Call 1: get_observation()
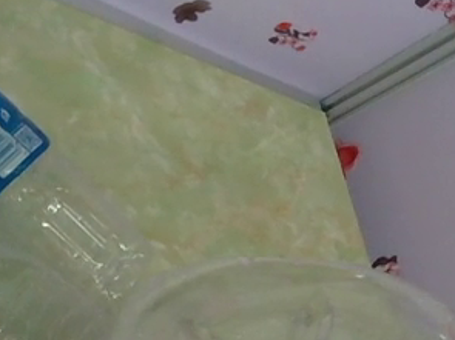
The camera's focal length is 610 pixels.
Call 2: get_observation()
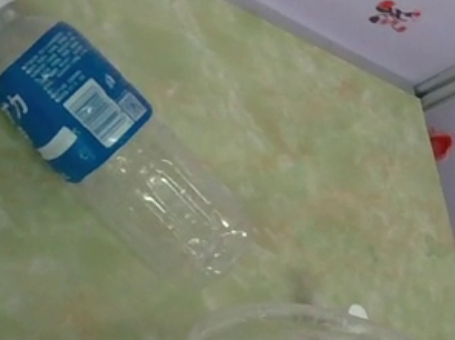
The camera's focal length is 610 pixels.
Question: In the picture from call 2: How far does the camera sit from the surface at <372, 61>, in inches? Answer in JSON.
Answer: {"estimate_in": 28.8}

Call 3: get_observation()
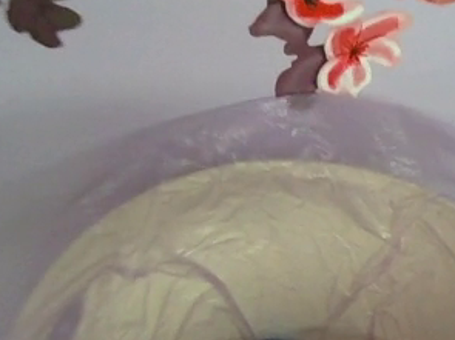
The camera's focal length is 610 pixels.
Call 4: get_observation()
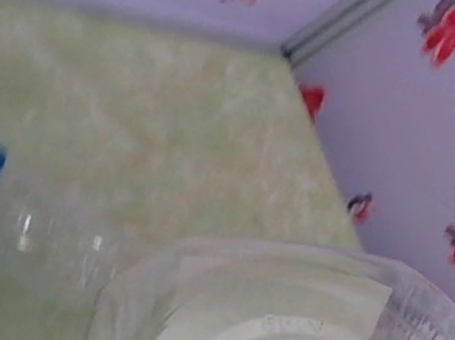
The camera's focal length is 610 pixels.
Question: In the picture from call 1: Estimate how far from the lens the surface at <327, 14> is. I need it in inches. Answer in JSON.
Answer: {"estimate_in": 27.4}

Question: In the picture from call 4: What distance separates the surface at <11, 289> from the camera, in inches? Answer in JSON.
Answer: {"estimate_in": 16.4}

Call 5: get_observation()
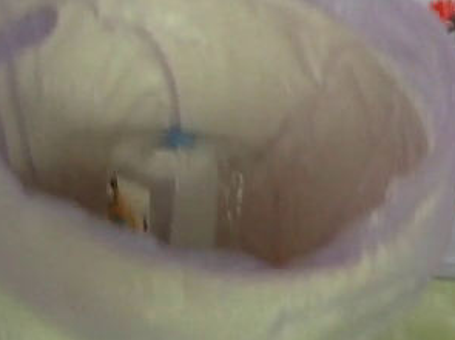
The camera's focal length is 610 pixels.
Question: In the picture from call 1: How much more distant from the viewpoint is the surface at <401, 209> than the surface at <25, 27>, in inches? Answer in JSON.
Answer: {"estimate_in": 12.0}

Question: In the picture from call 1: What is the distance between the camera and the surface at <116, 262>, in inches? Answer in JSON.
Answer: {"estimate_in": 18.0}

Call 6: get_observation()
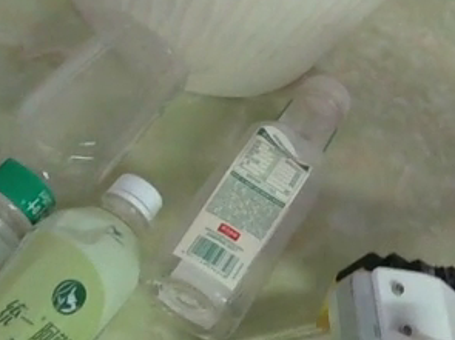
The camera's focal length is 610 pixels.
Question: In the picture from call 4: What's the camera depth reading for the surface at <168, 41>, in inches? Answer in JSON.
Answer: {"estimate_in": 26.0}

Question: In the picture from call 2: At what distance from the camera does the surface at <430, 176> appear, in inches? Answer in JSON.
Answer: {"estimate_in": 28.2}

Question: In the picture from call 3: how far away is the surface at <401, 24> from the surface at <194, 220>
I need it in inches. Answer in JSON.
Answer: {"estimate_in": 6.2}

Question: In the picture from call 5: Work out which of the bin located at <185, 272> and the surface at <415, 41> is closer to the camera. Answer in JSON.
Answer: {"estimate": "bin located at <185, 272>"}

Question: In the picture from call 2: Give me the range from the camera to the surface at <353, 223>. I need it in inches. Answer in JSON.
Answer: {"estimate_in": 22.2}

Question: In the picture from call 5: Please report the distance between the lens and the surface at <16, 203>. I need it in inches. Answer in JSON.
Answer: {"estimate_in": 9.5}

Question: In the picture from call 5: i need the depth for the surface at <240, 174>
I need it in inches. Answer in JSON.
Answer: {"estimate_in": 19.5}

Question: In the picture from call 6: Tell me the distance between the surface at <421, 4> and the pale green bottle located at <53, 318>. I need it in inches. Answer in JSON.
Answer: {"estimate_in": 17.4}

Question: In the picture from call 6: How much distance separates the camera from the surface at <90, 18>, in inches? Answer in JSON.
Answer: {"estimate_in": 16.6}

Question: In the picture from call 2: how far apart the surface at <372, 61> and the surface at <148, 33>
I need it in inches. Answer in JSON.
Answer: {"estimate_in": 13.9}

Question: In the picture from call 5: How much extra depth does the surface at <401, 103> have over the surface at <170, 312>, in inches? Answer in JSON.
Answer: {"estimate_in": 5.5}

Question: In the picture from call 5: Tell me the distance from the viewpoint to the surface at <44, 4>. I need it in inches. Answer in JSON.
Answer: {"estimate_in": 14.7}

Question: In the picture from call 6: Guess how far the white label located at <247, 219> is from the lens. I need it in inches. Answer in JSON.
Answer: {"estimate_in": 13.4}

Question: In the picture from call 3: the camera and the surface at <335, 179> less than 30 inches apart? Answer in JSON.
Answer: {"estimate": true}

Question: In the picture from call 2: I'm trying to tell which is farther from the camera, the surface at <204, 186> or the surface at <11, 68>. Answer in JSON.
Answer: {"estimate": "surface at <204, 186>"}

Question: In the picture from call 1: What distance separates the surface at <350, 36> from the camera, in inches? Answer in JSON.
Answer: {"estimate_in": 29.3}

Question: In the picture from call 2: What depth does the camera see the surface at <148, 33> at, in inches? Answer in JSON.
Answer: {"estimate_in": 18.5}

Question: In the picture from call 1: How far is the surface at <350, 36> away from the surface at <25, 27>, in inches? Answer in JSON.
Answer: {"estimate_in": 15.8}

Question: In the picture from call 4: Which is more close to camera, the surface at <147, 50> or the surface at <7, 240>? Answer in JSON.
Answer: {"estimate": "surface at <7, 240>"}

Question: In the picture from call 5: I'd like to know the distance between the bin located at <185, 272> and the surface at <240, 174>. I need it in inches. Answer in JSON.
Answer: {"estimate_in": 10.5}

